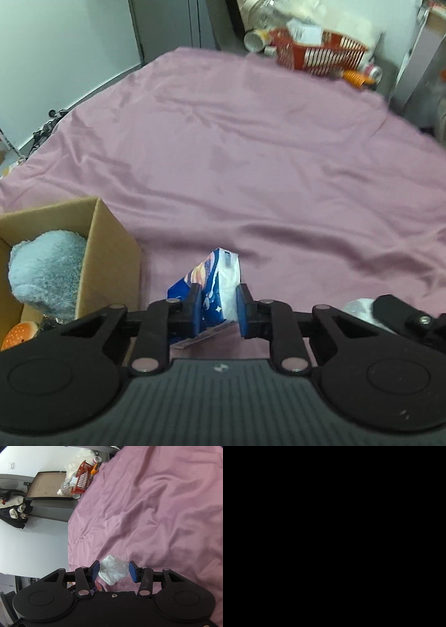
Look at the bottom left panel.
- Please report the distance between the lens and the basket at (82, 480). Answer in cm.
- Along the camera's viewing axis, the basket at (82, 480) is 45.8 cm out.
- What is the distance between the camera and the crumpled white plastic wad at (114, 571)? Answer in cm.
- The crumpled white plastic wad at (114, 571) sits 13.8 cm from the camera.
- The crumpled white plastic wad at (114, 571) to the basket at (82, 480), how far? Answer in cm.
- A straight line from the crumpled white plastic wad at (114, 571) to the basket at (82, 480) would be 49.4 cm long.
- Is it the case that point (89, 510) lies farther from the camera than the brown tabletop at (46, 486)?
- no
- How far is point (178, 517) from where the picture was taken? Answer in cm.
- From the viewpoint of this photo, point (178, 517) is 13.1 cm away.
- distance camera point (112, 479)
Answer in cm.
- The image puts point (112, 479) at a depth of 28.3 cm.
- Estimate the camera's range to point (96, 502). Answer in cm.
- The z-distance from the camera to point (96, 502) is 35.0 cm.
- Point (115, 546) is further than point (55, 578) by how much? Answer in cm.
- Relative to point (55, 578), point (115, 546) is further back by 16.4 cm.
